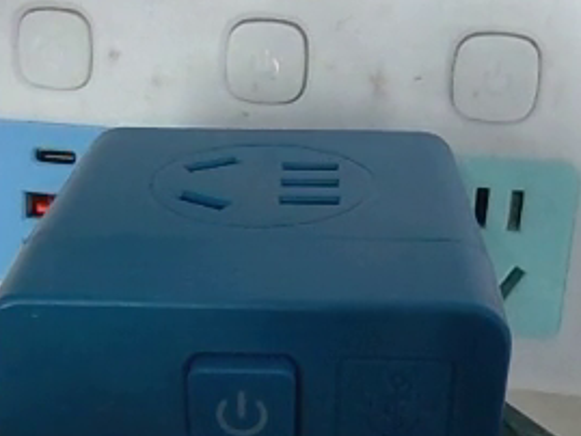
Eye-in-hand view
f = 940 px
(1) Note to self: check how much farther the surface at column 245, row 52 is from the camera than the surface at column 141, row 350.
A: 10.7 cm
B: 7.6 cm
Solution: B: 7.6 cm
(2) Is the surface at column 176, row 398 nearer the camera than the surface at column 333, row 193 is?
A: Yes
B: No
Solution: A: Yes
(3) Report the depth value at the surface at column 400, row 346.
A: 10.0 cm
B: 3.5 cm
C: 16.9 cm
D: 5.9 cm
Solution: A: 10.0 cm
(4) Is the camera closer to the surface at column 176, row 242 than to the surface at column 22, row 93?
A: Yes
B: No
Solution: A: Yes
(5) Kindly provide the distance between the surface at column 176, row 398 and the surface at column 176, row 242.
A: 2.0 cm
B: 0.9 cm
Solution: A: 2.0 cm
